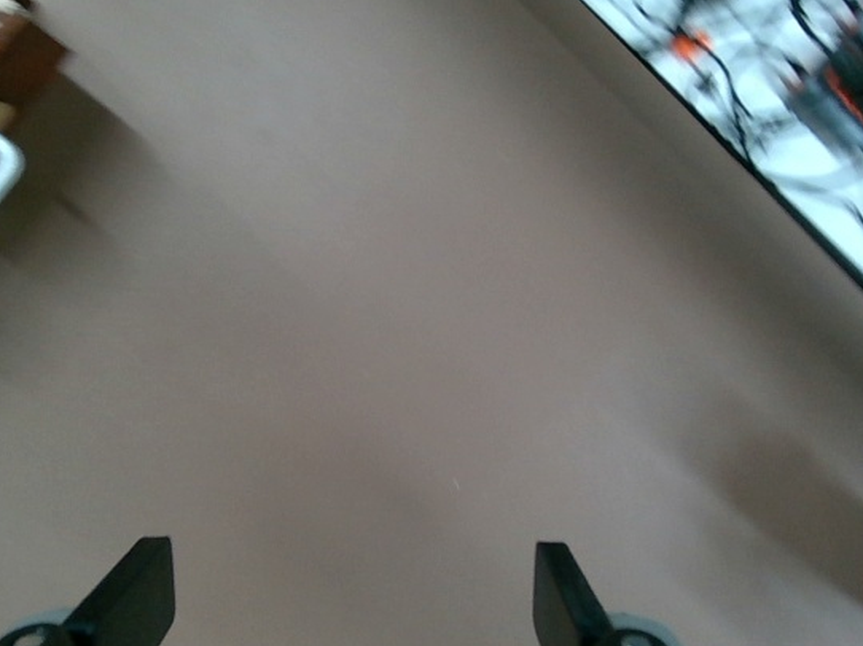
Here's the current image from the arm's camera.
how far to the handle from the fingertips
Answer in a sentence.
From the end effector fingertips to the handle it is 41.7 cm.
